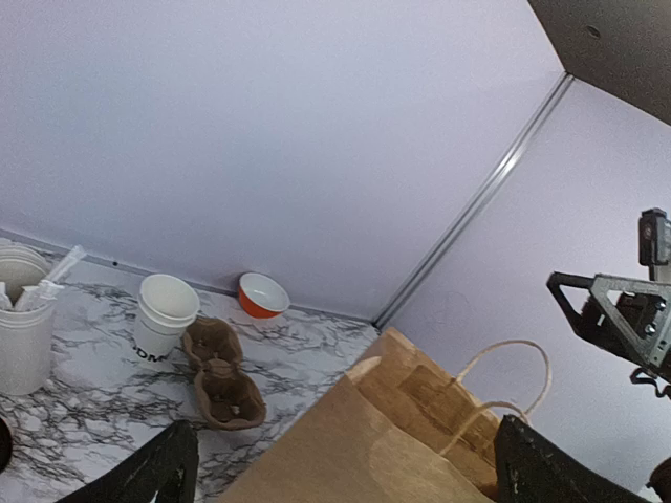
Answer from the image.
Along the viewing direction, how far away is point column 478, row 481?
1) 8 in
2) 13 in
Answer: 2
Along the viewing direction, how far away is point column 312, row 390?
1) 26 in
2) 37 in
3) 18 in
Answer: 1
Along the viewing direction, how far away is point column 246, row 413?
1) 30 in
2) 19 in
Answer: 2
